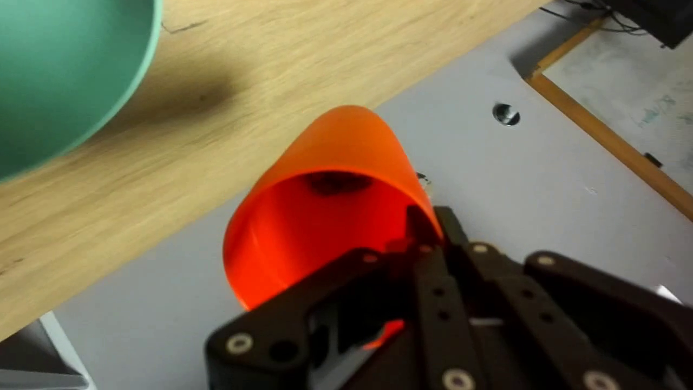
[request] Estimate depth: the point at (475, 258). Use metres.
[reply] 0.12 metres
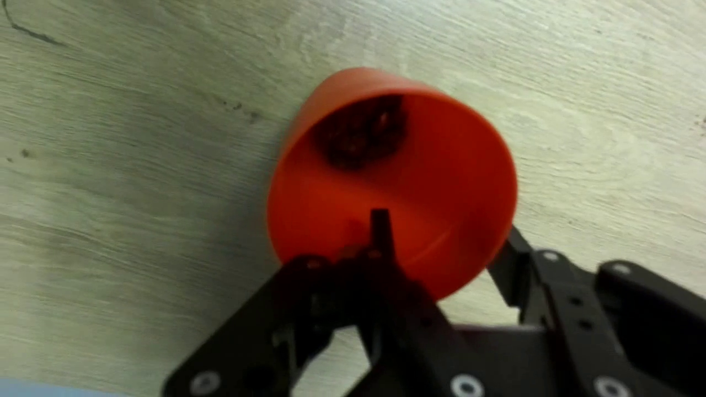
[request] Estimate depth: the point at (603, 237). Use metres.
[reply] 0.31 metres
